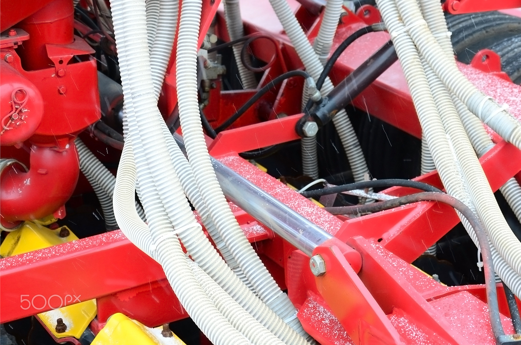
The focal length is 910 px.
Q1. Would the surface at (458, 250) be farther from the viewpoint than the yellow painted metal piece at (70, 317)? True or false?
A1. true

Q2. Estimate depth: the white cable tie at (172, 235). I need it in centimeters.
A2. About 192.2 centimeters from the camera.

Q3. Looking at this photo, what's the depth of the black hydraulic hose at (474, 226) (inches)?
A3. That's 79.0 inches.

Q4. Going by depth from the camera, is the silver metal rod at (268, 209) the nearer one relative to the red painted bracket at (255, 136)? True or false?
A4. true

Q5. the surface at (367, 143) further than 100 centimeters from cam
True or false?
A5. true

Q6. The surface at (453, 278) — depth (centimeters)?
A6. Somewhere near 280.6 centimeters.

